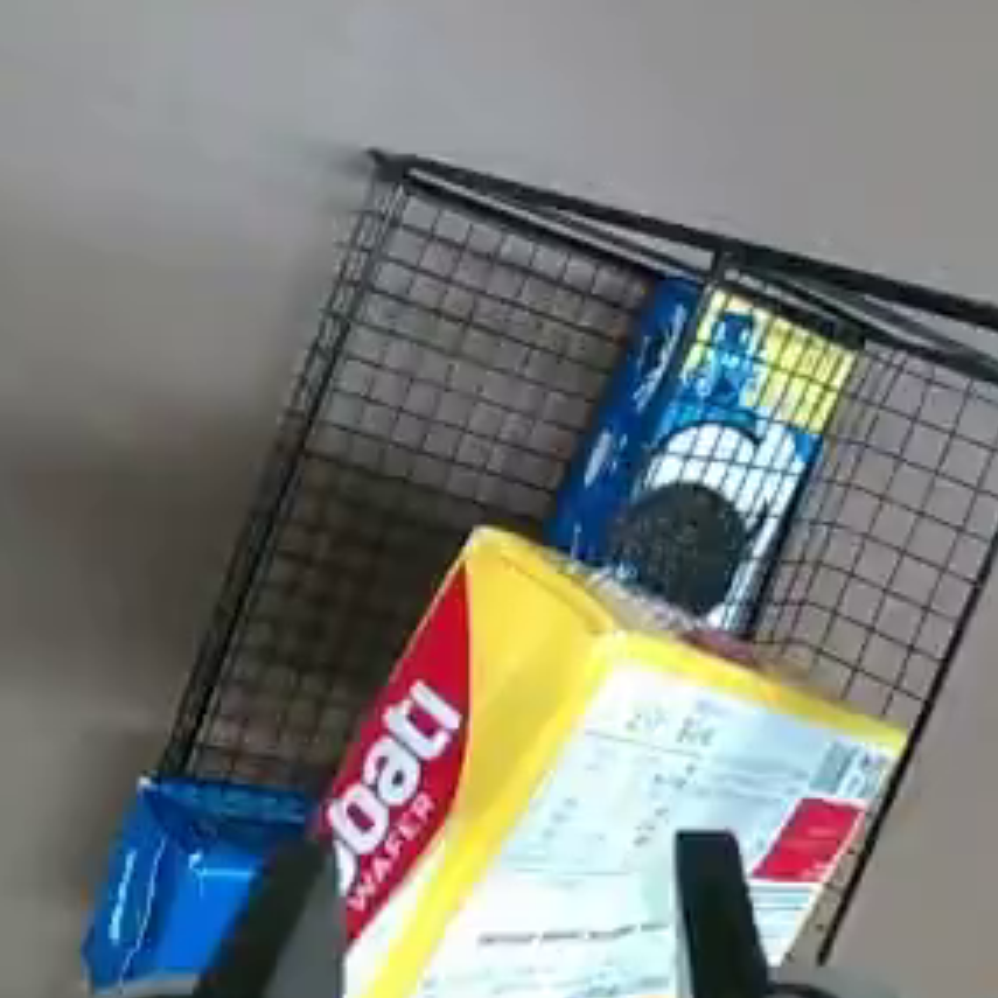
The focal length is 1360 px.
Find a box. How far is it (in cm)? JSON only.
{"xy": [705, 439], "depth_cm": 46.4}
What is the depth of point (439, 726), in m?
0.235
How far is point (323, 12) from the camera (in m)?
0.460
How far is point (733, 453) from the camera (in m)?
0.467
